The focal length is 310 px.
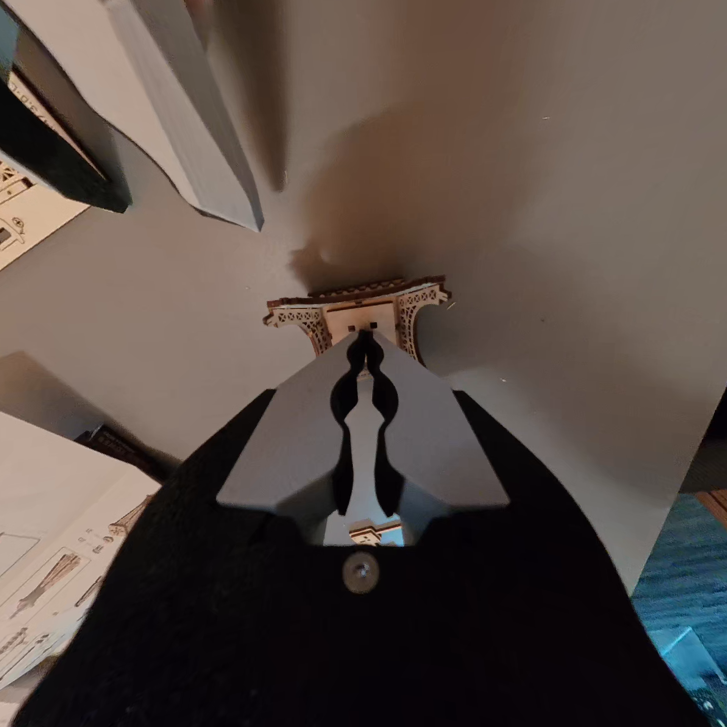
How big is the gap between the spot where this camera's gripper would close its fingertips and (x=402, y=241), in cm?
4.7

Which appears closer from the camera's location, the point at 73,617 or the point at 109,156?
the point at 109,156

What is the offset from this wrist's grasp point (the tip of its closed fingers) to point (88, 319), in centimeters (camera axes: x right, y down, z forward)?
(-14.3, -0.9, 0.6)

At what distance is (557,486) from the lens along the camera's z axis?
0.068m

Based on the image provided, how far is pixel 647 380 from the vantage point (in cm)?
19.3

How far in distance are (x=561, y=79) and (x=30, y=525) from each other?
341mm

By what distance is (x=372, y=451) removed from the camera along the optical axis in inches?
9.14

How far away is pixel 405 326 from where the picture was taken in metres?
0.152

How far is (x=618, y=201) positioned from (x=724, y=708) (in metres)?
6.539

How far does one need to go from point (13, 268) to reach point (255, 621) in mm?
194

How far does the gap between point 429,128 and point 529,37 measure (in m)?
0.038

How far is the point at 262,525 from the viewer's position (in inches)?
2.39

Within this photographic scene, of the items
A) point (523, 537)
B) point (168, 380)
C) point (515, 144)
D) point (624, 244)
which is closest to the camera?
point (523, 537)

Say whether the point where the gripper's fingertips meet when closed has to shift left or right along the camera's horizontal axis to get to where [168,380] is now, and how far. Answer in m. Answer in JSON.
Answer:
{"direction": "left", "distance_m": 0.118}

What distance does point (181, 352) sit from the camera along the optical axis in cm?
17.3

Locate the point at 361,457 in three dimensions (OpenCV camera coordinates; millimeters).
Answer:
(-1, 73, 236)

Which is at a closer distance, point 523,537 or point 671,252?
point 523,537

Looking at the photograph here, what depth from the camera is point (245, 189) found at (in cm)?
9.1

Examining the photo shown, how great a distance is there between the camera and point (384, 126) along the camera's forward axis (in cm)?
11.5

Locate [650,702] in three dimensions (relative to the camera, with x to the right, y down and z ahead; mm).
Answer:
(37, 43, 39)

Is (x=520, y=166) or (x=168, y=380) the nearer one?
(x=520, y=166)

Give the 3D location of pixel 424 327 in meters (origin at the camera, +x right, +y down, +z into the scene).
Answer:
(0.034, -0.020, 0.168)

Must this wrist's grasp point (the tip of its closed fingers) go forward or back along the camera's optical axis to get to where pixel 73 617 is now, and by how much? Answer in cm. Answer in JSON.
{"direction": "forward", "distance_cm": 5.9}

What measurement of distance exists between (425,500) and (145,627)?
0.051 metres

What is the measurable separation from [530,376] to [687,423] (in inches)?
5.42

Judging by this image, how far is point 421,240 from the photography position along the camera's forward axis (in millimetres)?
140

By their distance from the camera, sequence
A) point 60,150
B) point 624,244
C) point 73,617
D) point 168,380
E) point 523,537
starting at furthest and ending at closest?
point 73,617, point 168,380, point 624,244, point 60,150, point 523,537
